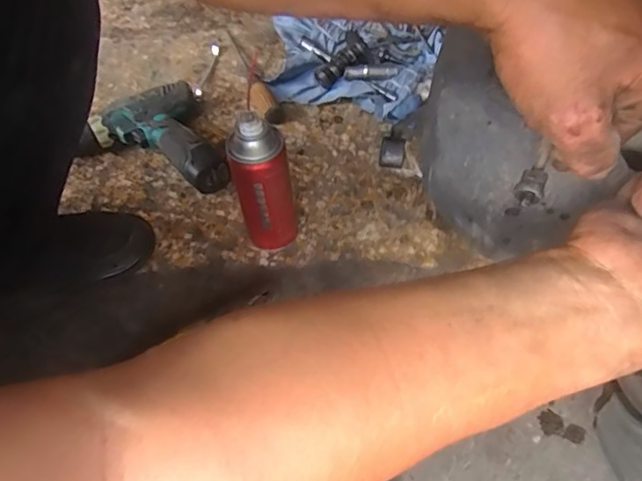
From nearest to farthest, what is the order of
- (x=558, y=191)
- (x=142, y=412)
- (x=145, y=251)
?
(x=142, y=412)
(x=558, y=191)
(x=145, y=251)

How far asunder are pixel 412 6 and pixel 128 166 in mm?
534

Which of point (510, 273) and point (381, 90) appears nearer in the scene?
point (510, 273)

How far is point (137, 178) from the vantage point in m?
0.690

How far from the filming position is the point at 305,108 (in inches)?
29.67

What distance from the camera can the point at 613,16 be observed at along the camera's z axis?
0.229 meters

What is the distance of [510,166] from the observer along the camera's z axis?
1.056ft

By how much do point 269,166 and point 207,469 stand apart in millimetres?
362

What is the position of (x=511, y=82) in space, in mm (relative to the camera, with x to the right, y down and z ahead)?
(89, -74, 251)

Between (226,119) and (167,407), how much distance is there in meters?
0.603

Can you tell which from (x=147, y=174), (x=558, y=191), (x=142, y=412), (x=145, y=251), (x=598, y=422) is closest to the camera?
(x=142, y=412)

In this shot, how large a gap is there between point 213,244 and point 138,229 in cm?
8.6

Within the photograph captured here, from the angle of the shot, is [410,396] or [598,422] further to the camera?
[598,422]

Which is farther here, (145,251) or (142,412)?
(145,251)

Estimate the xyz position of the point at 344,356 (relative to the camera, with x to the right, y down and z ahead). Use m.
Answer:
(0.010, 0.048, 0.218)

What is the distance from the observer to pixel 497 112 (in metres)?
0.326

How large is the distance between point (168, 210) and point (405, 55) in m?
0.423

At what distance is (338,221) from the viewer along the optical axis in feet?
2.084

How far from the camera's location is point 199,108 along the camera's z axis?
30.19 inches

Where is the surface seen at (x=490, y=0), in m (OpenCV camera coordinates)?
(0.075, -0.107, 0.238)

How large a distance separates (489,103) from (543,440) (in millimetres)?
322

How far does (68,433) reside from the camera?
196mm

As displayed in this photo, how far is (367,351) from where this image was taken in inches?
8.66
